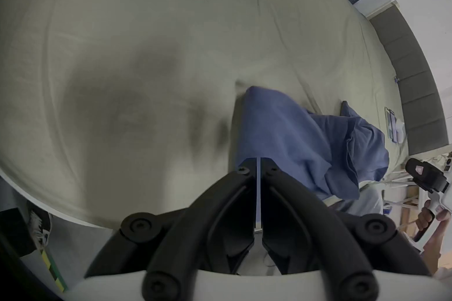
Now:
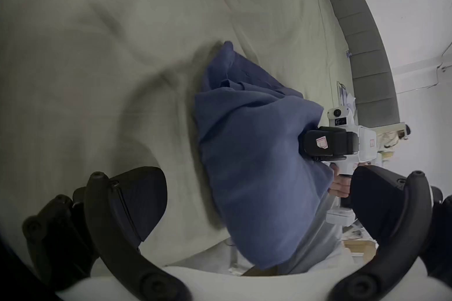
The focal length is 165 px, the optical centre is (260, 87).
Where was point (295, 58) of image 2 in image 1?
[341, 86]
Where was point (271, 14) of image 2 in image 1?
[319, 52]
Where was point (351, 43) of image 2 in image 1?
[398, 68]
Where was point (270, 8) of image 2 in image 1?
[318, 47]
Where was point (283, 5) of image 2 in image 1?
[328, 43]
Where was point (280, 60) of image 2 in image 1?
[327, 87]
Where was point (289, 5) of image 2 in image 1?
[333, 42]
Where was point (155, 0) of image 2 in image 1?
[245, 49]
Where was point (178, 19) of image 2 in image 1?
[259, 61]
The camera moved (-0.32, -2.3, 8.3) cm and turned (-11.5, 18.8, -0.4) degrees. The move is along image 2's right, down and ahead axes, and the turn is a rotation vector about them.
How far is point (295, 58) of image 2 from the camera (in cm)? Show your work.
Same point in image 1: (341, 86)
Lens distortion: too large to triangulate
Estimated depth: about 31.1 cm
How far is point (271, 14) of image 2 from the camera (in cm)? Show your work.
Same point in image 1: (319, 52)
Lens distortion: too large to triangulate
Estimated depth: about 25.6 cm
